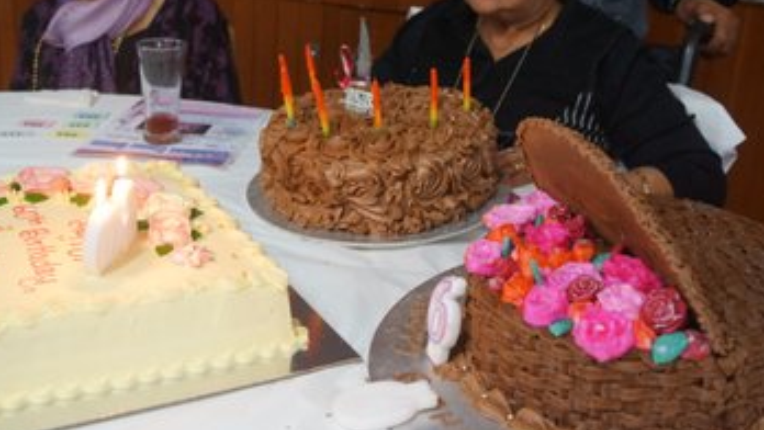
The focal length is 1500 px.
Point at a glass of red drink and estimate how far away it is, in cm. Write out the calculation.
Location: (161, 86)
Endpoints: (161, 38), (161, 143)
Apparent size = 143 − 38 = 105 px
Physical size ≈ 12.1 cm
Depth = focal length × physical size / apparent size = 1500 × 12.1 / 105 = 172.9 cm
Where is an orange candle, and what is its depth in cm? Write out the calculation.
Location: (286, 88)
Endpoints: (282, 53), (290, 123)
Apparent size = √((290 − 282)² + (123 − 53)²) = 70 px
Physical size ≈ 7.3 cm
Depth = focal length × physical size / apparent size = 1500 × 7.3 / 70 = 156.4 cm
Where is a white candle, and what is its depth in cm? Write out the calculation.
Location: (110, 224)
Endpoints: (97, 273), (124, 178)
Apparent size = √((124 − 97)² + (273 − 178)²) = 99 px
Physical size ≈ 8.3 cm
Depth = focal length × physical size / apparent size = 1500 × 8.3 / 99 = 125.8 cm
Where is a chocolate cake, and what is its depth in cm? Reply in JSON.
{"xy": [631, 387], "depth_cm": 116.0}
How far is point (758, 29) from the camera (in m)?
2.56
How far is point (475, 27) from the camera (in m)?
1.89
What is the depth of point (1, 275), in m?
1.27
